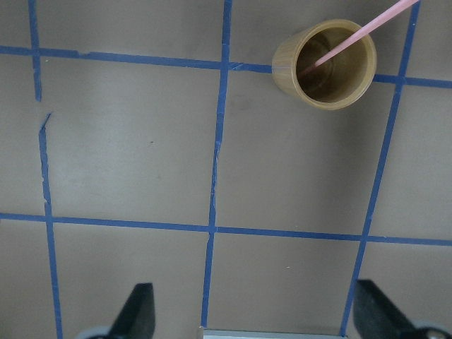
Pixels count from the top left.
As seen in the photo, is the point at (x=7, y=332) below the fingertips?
yes
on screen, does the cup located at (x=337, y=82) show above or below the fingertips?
above
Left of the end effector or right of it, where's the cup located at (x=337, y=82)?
right
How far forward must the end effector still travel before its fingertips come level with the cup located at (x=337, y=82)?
about 24.2 cm
